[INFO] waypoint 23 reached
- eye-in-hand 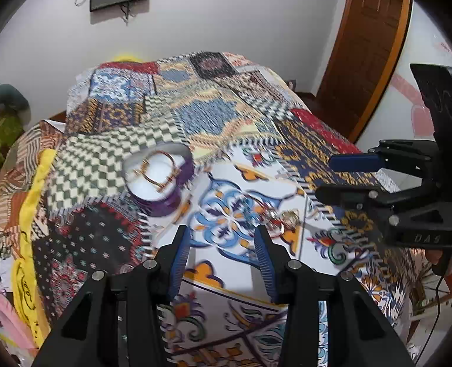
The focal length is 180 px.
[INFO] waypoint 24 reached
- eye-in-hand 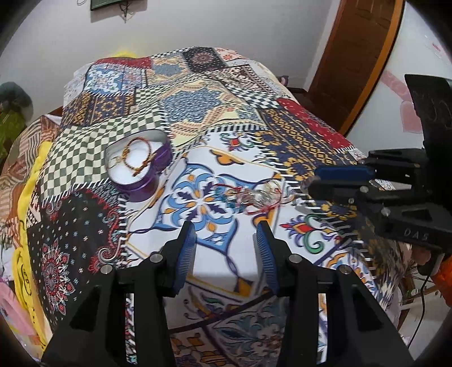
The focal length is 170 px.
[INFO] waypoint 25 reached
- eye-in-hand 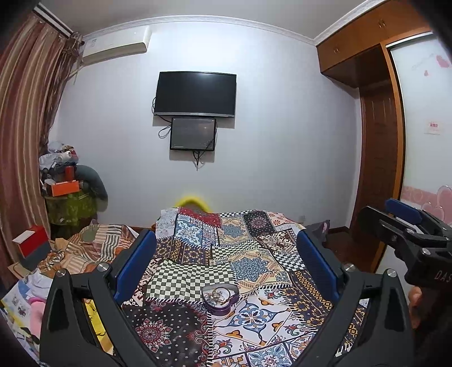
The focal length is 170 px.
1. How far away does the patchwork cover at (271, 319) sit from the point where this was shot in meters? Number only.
0.286
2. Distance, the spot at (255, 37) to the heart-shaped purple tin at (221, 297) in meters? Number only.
2.193
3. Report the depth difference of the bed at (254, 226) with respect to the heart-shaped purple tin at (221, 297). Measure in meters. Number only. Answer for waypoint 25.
0.576
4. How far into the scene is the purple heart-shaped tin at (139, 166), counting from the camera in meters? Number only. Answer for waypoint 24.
0.190
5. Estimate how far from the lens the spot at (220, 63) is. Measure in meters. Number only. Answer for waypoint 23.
0.624
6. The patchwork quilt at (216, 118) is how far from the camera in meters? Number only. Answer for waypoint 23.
0.330
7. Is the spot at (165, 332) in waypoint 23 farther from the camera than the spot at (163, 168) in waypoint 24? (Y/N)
N
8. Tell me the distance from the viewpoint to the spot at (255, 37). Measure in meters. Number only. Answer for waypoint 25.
1.414
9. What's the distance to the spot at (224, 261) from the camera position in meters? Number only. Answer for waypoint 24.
0.118
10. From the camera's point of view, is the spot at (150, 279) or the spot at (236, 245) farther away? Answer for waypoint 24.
spot at (236, 245)
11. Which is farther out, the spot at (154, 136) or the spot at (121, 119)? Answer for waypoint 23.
spot at (121, 119)
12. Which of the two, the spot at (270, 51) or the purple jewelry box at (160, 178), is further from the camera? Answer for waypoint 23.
spot at (270, 51)
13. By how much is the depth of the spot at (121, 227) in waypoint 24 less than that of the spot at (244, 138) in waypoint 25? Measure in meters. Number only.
1.430
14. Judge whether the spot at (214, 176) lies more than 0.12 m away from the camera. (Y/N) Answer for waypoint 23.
Y
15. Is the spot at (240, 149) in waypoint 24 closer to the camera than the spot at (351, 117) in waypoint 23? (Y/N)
Y
